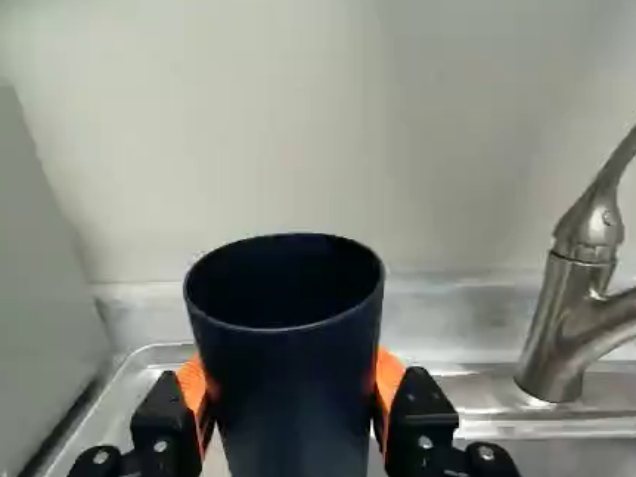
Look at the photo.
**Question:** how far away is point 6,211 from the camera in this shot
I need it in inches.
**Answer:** 10.7 in

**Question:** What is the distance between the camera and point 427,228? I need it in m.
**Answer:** 0.417 m

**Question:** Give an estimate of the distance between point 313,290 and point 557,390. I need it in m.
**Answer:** 0.310 m

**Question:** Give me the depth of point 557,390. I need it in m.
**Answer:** 0.335 m

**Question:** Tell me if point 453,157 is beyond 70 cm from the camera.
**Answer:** No

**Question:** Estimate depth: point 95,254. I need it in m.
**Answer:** 0.423 m

